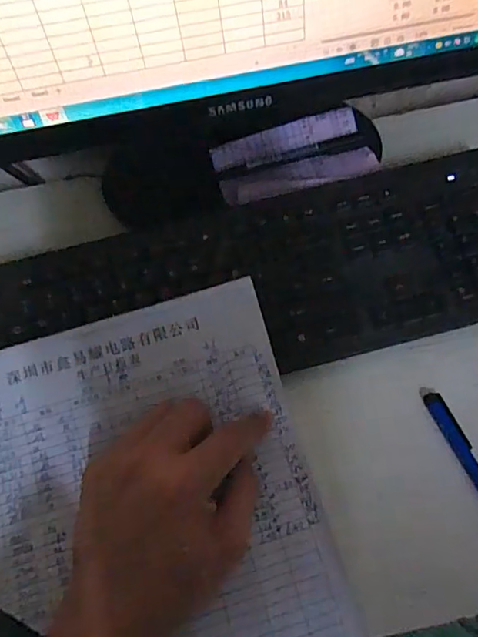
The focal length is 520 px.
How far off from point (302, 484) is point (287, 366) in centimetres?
7.9

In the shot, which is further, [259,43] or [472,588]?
[259,43]

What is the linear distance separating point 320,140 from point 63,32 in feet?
0.723

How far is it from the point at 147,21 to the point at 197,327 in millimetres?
193

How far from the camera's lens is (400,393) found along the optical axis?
1.172ft

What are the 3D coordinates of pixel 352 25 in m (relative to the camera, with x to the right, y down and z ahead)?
(0.075, -0.193, 0.344)

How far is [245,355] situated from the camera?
1.159 ft

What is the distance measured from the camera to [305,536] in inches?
12.33

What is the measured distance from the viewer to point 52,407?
349 mm

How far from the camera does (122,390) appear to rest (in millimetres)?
349

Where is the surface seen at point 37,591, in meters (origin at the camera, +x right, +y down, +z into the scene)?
(-0.120, 0.163, 0.315)

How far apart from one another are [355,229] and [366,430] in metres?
0.147

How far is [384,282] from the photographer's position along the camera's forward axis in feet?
1.223

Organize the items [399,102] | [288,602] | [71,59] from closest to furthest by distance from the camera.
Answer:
[288,602]
[71,59]
[399,102]

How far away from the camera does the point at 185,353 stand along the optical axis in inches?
13.84

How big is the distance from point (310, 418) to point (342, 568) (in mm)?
92

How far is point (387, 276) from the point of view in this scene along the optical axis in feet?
1.228

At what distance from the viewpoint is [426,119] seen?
0.455m

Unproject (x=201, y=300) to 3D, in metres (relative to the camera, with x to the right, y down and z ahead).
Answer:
(-0.025, -0.012, 0.356)

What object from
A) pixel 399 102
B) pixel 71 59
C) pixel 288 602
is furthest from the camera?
pixel 399 102

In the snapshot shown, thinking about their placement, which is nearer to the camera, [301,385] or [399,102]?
[301,385]

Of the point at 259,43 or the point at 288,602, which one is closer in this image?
the point at 288,602

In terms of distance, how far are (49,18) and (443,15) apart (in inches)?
9.97
